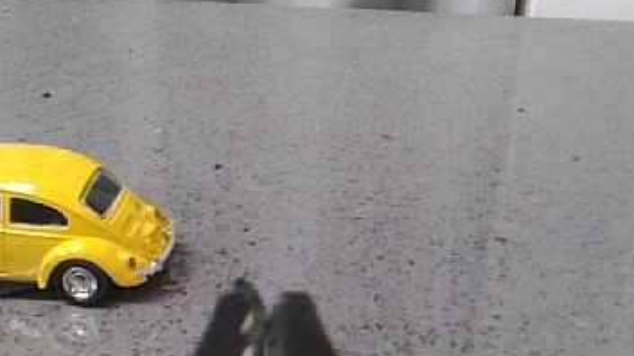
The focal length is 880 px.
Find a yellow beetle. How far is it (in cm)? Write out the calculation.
Position in the image: (36, 214)
Opposite edges: (3, 277), (18, 145)
Span in pixels = sqrt((18 - 3)^2 + (277 - 145)^2) = 133 px
Real span: about 4.5 cm
Distance from the camera = focal length * real span / span in pixels = 880 * 4.5 / 133 = 29.8 cm
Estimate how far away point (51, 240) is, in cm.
28.5
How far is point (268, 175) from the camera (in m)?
0.385
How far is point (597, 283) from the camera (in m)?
0.316
